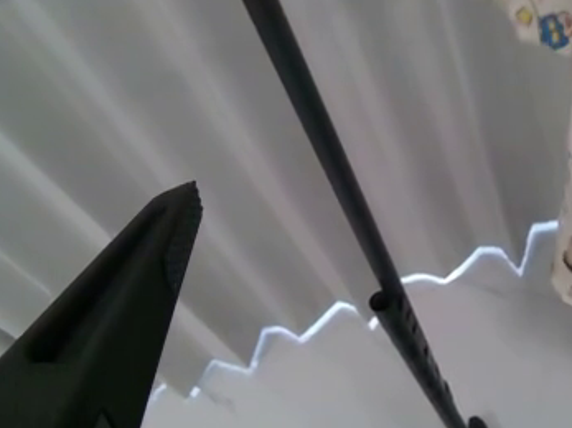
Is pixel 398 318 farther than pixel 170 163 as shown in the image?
No

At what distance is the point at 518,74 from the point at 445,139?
0.638 ft

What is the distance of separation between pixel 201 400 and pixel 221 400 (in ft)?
0.199

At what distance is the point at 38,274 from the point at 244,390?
0.558 metres

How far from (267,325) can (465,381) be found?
0.525m

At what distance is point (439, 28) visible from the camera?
0.954 metres

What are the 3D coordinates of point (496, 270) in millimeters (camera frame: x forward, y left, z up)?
(1294, -536, -145)

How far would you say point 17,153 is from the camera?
1.014 metres

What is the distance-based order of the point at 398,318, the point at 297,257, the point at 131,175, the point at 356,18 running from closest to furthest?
the point at 398,318
the point at 356,18
the point at 131,175
the point at 297,257

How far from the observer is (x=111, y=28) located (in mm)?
907

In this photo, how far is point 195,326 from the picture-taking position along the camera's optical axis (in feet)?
4.407

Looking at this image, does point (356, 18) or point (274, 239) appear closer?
point (356, 18)

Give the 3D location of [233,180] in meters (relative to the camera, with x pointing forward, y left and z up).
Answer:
(1.116, 0.101, 0.068)

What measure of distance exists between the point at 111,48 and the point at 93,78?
0.216 ft

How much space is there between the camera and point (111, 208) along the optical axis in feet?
3.652

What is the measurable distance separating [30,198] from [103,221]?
0.440 feet

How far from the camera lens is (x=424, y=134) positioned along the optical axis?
3.586ft

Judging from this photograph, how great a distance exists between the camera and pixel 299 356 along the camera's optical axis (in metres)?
1.379

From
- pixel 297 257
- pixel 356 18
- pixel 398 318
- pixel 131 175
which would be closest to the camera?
pixel 398 318

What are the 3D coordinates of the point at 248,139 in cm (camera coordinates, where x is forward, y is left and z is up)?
(104.7, 6.7, 14.4)

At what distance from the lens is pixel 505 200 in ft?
4.003

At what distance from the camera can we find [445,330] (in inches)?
49.19

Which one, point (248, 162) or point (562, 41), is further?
point (248, 162)
